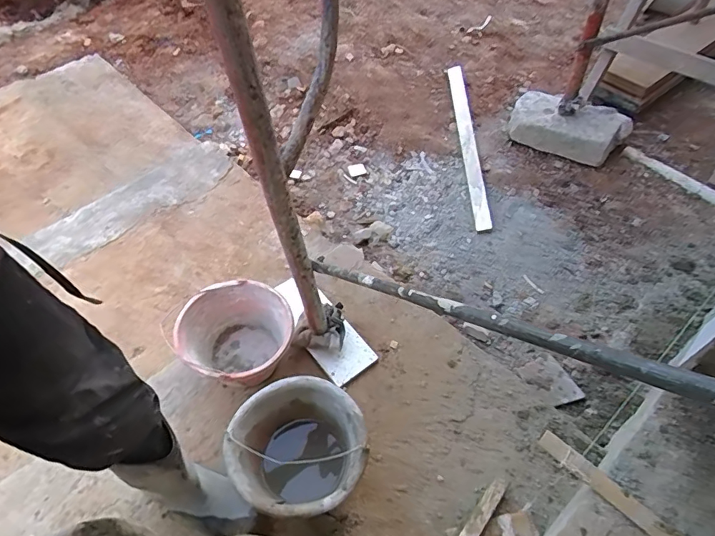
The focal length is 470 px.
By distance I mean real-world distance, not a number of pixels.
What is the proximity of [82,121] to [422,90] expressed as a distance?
1.456 m

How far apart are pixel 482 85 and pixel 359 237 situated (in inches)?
34.98

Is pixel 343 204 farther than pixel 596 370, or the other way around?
pixel 343 204

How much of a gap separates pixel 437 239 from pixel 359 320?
20.79 inches

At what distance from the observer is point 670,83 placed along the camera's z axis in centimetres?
156.9

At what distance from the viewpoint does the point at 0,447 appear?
112.0 centimetres

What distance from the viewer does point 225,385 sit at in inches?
43.39

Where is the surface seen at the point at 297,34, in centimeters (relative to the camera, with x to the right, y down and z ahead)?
(-29.1, -113.9, 229.9)

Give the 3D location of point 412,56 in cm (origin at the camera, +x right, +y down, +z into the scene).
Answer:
(23.9, -91.0, 203.1)

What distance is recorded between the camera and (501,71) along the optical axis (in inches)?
77.77

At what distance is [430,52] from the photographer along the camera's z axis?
2.051 m

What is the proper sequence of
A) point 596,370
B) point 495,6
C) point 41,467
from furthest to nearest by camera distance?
point 495,6 → point 596,370 → point 41,467

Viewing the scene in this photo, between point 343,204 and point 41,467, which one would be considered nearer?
point 41,467

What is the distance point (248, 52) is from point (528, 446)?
929 mm

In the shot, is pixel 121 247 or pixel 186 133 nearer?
pixel 121 247

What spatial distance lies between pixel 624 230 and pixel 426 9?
1521 mm

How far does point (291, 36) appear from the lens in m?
2.275

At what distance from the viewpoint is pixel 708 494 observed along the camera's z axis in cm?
84.4

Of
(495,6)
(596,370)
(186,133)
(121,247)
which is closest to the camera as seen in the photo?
(596,370)

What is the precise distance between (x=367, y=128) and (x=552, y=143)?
70.1 centimetres

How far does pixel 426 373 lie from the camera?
3.659 feet

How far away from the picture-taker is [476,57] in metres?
2.078

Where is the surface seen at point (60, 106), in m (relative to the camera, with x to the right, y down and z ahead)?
(-1.319, -0.716, 2.093)
